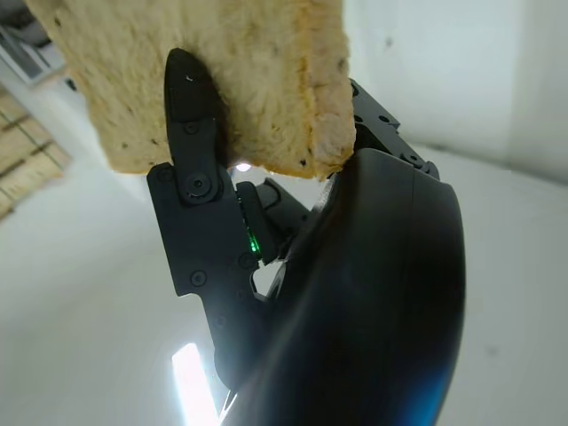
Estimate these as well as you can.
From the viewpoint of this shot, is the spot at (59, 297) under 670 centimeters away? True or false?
true

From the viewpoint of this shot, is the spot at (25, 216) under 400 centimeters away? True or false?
true

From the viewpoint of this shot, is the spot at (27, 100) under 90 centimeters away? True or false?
false

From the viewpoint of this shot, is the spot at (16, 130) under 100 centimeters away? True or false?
false

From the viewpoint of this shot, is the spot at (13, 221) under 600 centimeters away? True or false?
true

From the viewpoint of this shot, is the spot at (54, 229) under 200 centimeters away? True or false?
false

